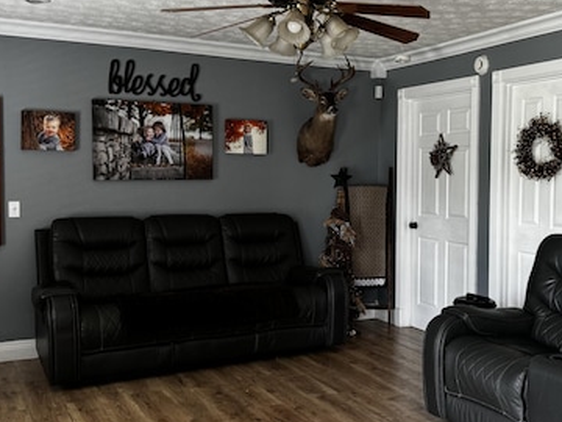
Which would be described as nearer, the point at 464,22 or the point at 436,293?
the point at 464,22

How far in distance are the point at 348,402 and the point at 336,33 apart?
235 cm

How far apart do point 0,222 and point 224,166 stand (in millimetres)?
1800

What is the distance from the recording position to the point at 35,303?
5.11 meters

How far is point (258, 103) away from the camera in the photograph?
6218 millimetres

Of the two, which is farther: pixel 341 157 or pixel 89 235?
pixel 341 157

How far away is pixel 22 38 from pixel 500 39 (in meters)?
3.60

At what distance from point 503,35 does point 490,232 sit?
1502 mm

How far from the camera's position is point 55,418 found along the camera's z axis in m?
4.23

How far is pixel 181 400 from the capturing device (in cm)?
446

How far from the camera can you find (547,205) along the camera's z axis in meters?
4.75

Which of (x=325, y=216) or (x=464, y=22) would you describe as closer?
(x=464, y=22)

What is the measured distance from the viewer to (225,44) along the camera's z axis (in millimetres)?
5897

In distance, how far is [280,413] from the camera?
4.19 m

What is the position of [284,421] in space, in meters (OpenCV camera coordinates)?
(0.03, 1.21, 4.06)

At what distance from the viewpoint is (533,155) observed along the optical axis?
15.6 feet

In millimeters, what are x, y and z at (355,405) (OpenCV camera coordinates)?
(463, 1201, 4291)

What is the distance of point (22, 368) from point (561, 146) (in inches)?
164

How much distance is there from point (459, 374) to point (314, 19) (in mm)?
1974

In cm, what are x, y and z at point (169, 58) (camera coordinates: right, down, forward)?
(-92, -127, 586)

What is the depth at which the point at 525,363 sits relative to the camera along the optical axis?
3.27 metres
